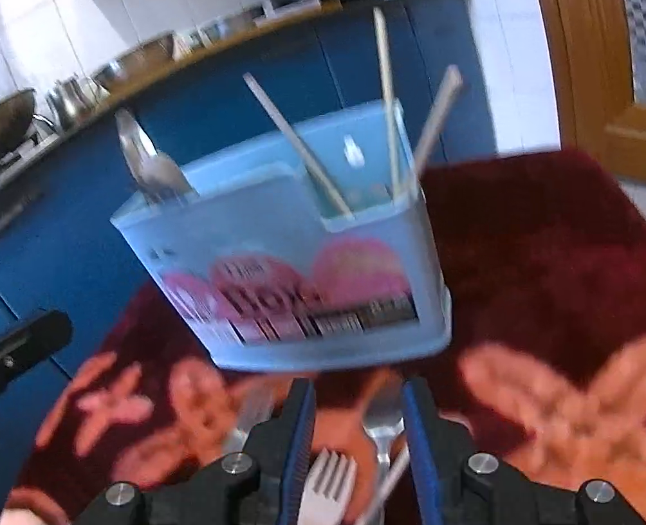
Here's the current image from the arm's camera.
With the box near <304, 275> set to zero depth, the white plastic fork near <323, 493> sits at -4.3 cm.
